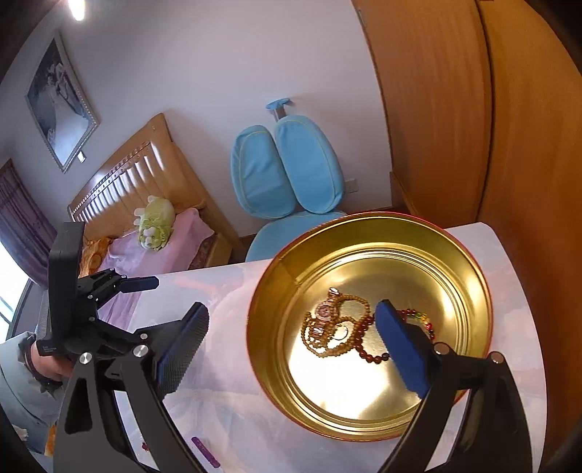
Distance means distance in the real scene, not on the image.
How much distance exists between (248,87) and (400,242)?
0.967 m

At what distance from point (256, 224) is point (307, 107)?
834mm

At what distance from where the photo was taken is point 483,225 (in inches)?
11.10

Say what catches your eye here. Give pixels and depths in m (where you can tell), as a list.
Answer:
- short purple strip (205, 451)
- tin (367, 328): 0.256 m

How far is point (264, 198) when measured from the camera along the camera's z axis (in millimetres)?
884

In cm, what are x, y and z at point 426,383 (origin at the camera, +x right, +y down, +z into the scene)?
(4.8, 5.1, 5.8)

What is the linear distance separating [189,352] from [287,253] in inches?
8.56

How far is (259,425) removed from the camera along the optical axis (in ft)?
0.691

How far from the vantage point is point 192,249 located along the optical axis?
1.062m

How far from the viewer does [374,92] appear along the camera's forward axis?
31.78 inches

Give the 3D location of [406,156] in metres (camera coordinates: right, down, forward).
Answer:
(0.464, -0.355, 0.787)

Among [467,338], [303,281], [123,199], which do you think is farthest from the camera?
[123,199]

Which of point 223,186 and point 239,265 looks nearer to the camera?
point 239,265

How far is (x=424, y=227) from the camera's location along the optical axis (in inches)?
9.71

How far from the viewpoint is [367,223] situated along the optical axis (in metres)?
0.295

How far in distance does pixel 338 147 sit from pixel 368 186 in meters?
0.306

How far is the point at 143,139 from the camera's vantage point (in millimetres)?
951

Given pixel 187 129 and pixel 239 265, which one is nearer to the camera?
pixel 239 265
